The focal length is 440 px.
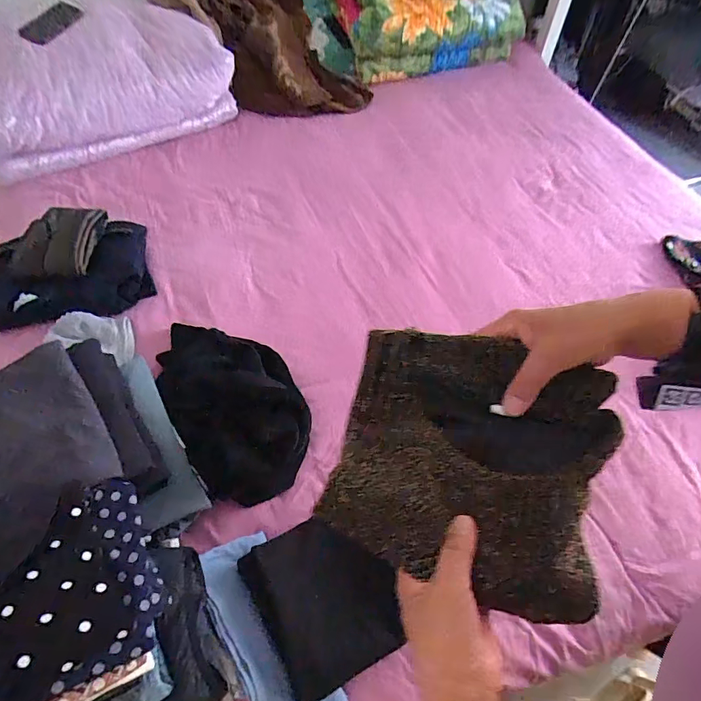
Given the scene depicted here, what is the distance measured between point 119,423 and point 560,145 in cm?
132.5

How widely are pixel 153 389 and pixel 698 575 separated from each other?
921mm

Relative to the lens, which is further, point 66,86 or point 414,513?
point 66,86

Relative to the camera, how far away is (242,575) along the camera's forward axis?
1.994 feet

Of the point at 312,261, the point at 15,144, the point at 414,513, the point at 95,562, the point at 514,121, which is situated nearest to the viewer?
the point at 414,513

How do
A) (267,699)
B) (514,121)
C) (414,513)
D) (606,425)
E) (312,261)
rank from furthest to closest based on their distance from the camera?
(514,121) → (312,261) → (267,699) → (606,425) → (414,513)

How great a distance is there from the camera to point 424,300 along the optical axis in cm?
102.2

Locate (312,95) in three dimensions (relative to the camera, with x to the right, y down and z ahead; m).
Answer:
(-0.116, -0.767, 1.403)

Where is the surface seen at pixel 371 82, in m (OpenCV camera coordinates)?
(0.068, -0.865, 1.509)

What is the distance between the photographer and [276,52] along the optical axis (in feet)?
4.529

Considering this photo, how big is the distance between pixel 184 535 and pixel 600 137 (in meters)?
1.503

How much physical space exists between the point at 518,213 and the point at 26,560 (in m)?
1.161

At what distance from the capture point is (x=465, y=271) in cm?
105.6

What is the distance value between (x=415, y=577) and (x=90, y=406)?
20.62 inches

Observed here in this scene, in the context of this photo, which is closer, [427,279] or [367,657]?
[367,657]

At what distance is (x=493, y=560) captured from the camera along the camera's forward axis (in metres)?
0.307

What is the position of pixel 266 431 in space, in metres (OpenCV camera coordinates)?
(-0.126, 0.123, 0.650)

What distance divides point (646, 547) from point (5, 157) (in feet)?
5.442

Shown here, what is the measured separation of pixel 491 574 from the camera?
304 mm

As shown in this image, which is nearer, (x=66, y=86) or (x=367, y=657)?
(x=367, y=657)

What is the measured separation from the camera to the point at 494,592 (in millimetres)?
303

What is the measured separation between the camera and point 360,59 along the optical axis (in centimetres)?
148.2

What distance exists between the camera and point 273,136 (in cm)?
132.2
